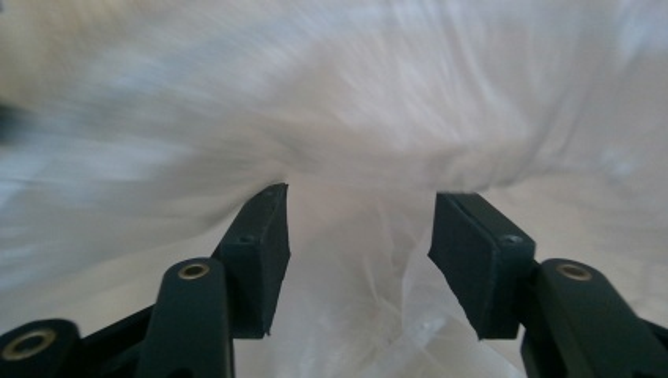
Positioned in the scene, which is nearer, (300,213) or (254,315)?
(254,315)

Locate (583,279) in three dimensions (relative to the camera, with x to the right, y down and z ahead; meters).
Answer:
(0.049, 0.018, 0.066)

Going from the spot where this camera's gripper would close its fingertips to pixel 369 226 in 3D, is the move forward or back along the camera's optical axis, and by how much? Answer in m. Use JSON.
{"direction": "forward", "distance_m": 0.088}

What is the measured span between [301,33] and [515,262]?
0.204 meters

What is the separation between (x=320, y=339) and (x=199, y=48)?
208 mm

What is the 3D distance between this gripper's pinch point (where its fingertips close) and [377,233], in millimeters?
90

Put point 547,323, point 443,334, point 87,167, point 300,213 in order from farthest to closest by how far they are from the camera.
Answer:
1. point 87,167
2. point 300,213
3. point 443,334
4. point 547,323

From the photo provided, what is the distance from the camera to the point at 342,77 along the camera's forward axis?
217 millimetres

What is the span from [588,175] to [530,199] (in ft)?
0.106

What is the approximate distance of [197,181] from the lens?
22.6cm

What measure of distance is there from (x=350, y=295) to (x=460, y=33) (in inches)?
6.70

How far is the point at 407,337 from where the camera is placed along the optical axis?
186 millimetres

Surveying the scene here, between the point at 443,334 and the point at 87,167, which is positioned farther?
the point at 87,167

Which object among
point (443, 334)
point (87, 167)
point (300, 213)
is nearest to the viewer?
point (443, 334)

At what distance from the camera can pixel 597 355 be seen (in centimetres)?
4.9

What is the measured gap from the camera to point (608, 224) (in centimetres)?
17.6

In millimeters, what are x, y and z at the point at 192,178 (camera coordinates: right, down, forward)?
(-93, -7, 227)

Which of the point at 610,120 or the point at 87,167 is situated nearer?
the point at 610,120

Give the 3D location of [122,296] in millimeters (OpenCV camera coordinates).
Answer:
(-139, 71, 224)

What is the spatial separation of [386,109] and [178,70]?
14.7 centimetres

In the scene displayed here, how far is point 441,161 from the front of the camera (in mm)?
197

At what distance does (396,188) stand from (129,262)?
0.182 meters

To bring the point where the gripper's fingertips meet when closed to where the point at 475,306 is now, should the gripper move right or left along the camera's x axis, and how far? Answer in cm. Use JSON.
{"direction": "right", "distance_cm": 2.5}

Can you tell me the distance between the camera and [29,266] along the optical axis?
22.8 centimetres

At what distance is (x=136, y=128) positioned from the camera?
0.235 metres

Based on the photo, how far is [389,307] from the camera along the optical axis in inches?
7.49

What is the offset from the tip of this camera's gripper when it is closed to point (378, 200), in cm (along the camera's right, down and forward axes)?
(1.8, 0.1, 8.9)
